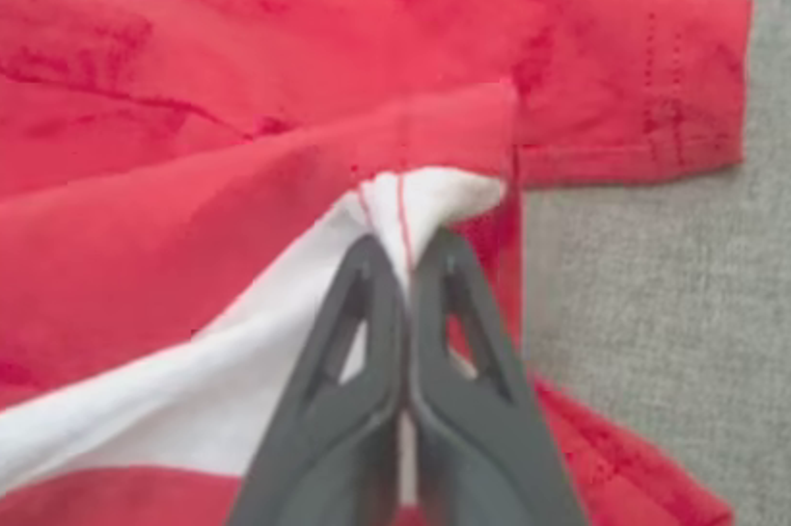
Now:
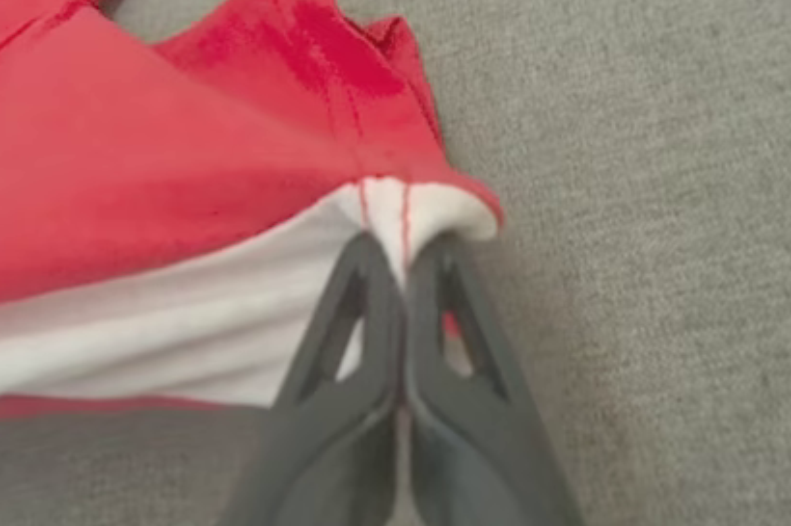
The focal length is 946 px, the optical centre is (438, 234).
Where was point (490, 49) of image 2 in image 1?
out of view
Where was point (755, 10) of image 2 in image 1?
out of view
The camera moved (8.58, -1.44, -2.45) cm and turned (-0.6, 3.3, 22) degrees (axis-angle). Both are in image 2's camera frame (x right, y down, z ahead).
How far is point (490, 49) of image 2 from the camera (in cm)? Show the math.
In image 1: out of view, so can't triangulate
Depth ≈ 21.0 cm
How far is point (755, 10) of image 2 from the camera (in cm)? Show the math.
In image 1: out of view, so can't triangulate
Depth ≈ 19.2 cm
